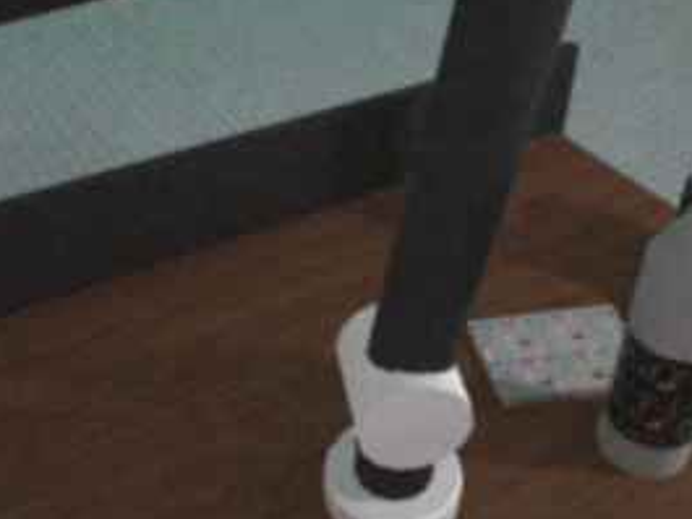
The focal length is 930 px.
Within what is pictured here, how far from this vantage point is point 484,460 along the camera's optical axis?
36.52 inches

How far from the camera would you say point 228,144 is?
3.615ft

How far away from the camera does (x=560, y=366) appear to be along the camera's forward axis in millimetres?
1017

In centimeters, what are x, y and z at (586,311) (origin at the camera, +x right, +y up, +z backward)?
(27.8, -6.0, -108.9)

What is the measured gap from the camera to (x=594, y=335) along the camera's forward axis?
3.471 ft

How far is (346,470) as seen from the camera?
867mm

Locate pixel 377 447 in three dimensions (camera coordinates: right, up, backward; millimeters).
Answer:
(25, -152, -768)

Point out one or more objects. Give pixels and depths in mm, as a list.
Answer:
- book (549, 353): 1032 mm
- bottle (677, 335): 808 mm

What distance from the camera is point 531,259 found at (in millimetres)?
1180

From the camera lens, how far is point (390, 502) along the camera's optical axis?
2.763ft

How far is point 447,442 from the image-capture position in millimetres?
780

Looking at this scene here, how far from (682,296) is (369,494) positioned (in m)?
0.32
